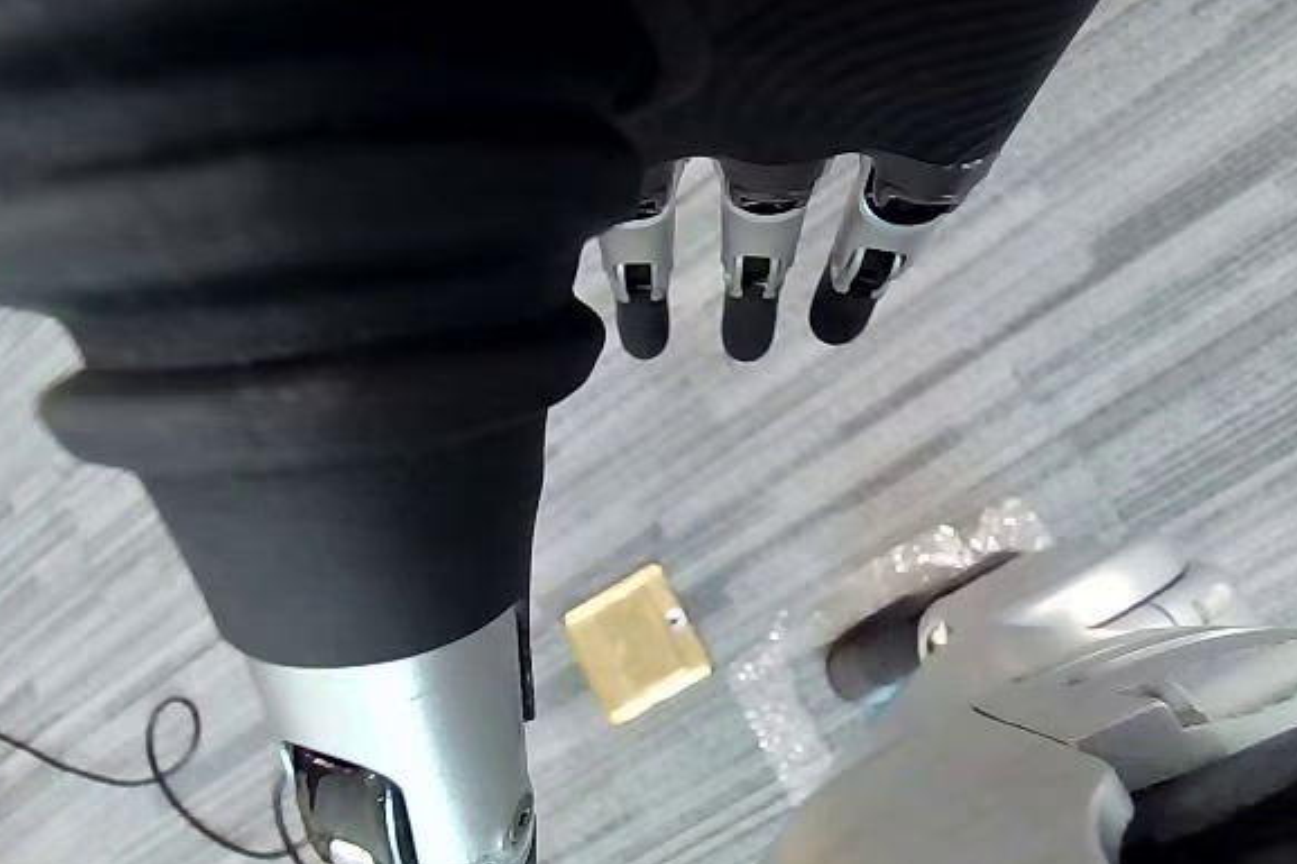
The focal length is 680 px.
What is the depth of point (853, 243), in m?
0.131
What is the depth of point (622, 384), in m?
0.689
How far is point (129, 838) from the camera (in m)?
0.794
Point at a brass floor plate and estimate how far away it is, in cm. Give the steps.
Position in the image: (638, 642)
Edge pixels: (603, 588), (666, 699)
Size in the image = sqrt((666 - 603)^2 + (699 - 588)^2) = 128 px
Actual size: about 12.1 cm
Distance from the camera = focal length * actual size / size in the image = 680 * 12.1 / 128 = 64.3 cm
